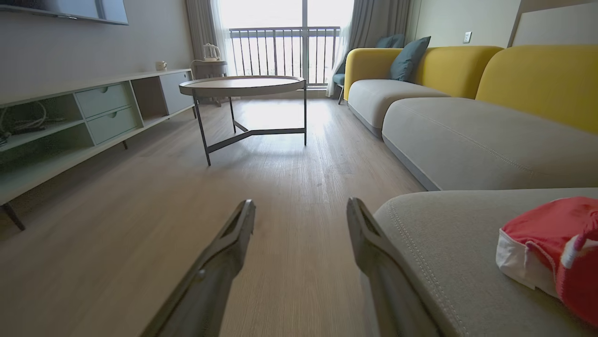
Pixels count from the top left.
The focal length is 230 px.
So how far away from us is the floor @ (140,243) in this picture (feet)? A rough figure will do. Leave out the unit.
3
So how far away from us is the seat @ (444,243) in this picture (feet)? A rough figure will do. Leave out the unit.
1
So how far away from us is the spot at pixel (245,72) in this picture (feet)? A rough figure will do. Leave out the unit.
11
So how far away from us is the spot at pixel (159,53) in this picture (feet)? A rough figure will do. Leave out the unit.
8
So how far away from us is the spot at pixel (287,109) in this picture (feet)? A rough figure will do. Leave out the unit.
9
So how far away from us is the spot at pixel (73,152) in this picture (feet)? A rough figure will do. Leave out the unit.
4
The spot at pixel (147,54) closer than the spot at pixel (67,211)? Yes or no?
no
